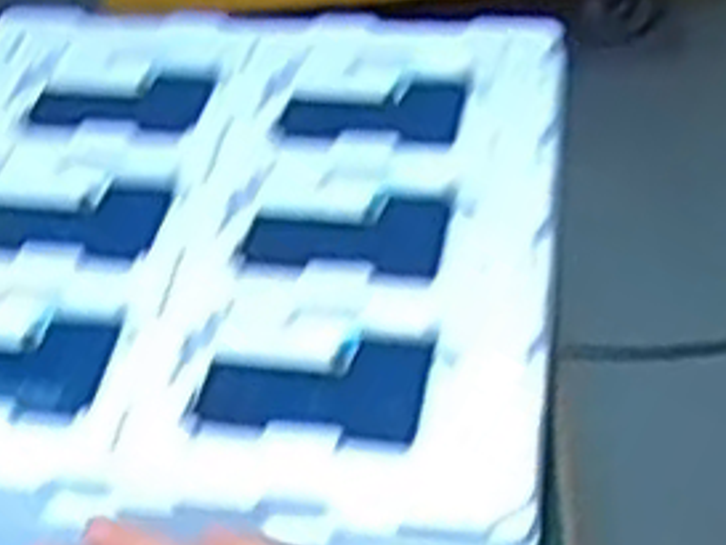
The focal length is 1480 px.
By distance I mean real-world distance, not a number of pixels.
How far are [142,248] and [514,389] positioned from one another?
17.3cm

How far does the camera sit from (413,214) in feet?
2.04

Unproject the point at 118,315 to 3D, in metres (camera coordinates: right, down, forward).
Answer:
(-0.095, 0.016, 0.570)

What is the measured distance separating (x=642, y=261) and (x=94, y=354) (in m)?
1.67

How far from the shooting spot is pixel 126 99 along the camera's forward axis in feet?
2.29

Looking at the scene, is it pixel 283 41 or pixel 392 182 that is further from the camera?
pixel 283 41

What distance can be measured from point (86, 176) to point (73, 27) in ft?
0.40

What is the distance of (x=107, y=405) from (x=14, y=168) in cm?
16.8

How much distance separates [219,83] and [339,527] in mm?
286

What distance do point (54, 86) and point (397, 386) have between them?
26.6 cm

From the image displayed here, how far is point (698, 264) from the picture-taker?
7.121ft

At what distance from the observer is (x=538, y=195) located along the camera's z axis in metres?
0.62

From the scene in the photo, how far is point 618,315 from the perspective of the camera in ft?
6.94

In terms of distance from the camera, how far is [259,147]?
2.159ft

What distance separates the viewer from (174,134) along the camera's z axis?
660mm

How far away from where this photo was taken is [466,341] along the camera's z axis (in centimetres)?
55.4

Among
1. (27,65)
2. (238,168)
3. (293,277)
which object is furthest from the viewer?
(27,65)

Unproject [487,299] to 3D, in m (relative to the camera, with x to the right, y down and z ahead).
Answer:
(0.047, 0.010, 0.569)

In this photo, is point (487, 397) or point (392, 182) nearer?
point (487, 397)

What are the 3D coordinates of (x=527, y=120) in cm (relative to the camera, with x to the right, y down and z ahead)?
(7.2, -6.7, 67.1)

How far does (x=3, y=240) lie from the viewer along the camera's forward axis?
0.61 metres

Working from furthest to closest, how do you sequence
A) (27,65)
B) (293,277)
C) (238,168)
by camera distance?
(27,65) > (238,168) > (293,277)

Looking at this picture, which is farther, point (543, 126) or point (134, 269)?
point (543, 126)
